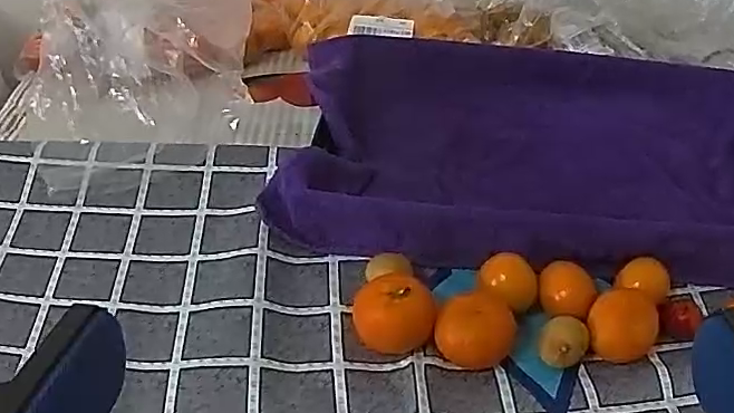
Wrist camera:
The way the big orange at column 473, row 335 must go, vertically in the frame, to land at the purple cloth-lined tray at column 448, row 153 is up.
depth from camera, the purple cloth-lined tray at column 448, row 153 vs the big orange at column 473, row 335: farther
